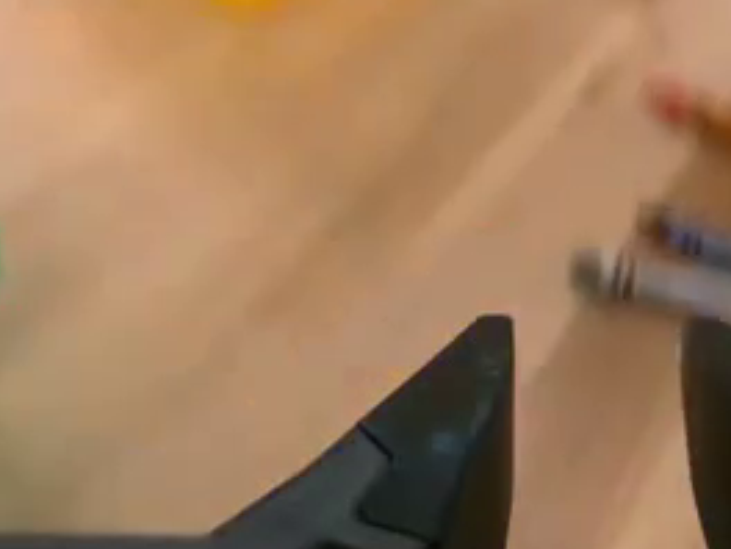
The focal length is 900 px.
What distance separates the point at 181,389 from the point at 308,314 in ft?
0.121

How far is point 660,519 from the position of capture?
0.236 meters

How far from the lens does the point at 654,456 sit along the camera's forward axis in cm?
24.4

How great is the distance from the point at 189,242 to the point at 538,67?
0.132 metres

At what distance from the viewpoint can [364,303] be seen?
9.91 inches

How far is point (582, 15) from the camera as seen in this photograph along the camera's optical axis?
0.317 meters

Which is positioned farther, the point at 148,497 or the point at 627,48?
the point at 627,48

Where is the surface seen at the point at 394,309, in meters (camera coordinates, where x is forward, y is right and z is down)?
(0.252, 0.009, 0.009)

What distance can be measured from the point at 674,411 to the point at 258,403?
11.6 centimetres

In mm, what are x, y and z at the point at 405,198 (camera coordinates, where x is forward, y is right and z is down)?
(269, 13, -23)

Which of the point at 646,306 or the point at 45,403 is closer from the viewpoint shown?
the point at 45,403

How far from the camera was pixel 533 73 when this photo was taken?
0.300 metres

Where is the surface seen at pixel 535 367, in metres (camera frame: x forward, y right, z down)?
(0.251, 0.048, 0.026)

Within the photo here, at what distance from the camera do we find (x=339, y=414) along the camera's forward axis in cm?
23.7

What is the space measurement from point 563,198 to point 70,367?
0.147 m

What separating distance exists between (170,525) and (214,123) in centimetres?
11.3

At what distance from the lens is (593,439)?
24.3 centimetres

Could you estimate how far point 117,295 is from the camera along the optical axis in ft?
0.794

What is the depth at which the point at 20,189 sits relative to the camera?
251 millimetres

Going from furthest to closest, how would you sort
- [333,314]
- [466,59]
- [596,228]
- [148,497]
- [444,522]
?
1. [466,59]
2. [596,228]
3. [333,314]
4. [148,497]
5. [444,522]

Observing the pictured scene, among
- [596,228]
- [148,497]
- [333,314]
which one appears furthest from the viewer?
[596,228]

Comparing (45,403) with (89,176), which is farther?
(89,176)

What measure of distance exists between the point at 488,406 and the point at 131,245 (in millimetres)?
184
